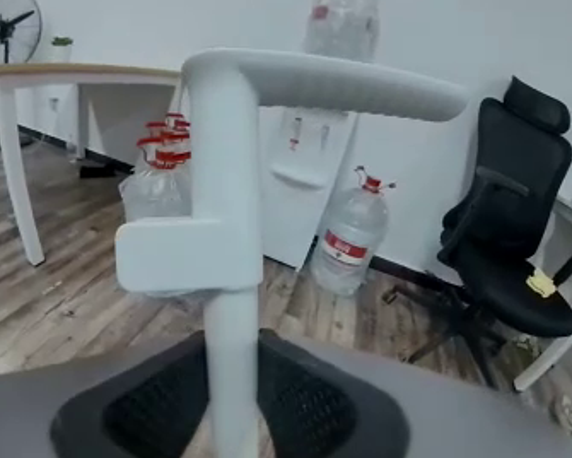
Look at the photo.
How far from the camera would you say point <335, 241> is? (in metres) I'd estimate 1.124 m.
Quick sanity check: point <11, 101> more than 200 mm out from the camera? yes
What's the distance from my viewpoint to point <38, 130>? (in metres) It's roughly 1.592 m from the lens.
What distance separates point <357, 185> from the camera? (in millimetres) Roughly 1260 mm from the viewpoint.
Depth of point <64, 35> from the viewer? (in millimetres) Point <64, 35> sits about 1176 mm away.
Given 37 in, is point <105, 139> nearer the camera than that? no
